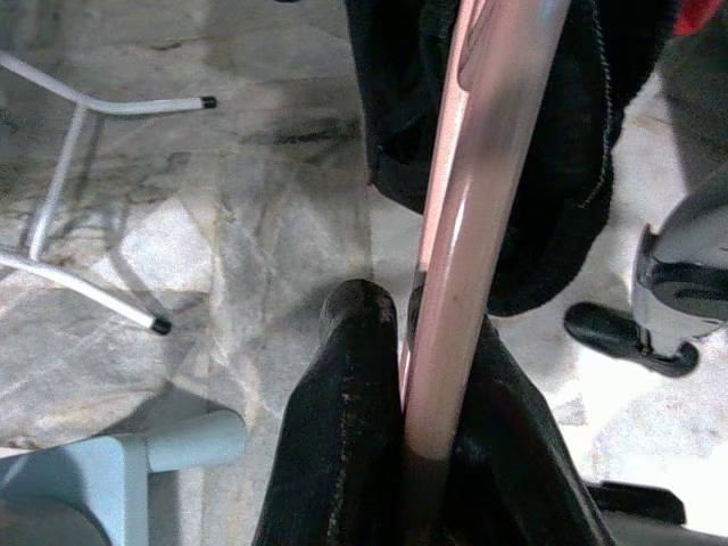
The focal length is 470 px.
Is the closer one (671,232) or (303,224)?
(671,232)

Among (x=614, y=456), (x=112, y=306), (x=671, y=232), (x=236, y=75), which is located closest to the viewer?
(x=671, y=232)

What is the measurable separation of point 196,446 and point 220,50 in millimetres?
851

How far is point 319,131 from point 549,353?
60.2 cm

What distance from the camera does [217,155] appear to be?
37.46 inches

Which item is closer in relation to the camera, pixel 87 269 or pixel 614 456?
pixel 614 456

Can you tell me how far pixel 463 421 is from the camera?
0.06m

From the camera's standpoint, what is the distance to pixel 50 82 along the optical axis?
2.694 ft

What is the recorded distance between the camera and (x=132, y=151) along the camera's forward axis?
99.0 centimetres

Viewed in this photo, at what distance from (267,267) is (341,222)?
0.532 feet

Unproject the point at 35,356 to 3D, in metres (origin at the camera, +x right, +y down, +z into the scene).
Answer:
(-0.643, 0.164, 0.890)

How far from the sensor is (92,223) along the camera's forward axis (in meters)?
0.96

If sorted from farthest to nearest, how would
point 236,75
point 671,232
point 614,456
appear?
point 236,75 → point 614,456 → point 671,232

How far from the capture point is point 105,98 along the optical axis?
1.05m

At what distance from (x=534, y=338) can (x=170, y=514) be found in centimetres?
66.3

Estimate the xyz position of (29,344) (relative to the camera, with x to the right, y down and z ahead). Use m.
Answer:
(-0.663, 0.141, 0.900)

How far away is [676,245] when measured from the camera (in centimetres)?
38.6

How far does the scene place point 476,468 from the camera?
0.06 metres

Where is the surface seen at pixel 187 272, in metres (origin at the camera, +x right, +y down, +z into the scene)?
(-0.345, 0.000, 0.885)

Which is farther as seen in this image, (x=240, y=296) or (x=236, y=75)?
(x=236, y=75)

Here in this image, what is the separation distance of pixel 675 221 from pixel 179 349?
779 millimetres

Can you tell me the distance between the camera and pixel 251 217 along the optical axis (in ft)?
2.94

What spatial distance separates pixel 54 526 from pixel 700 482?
2.601 feet
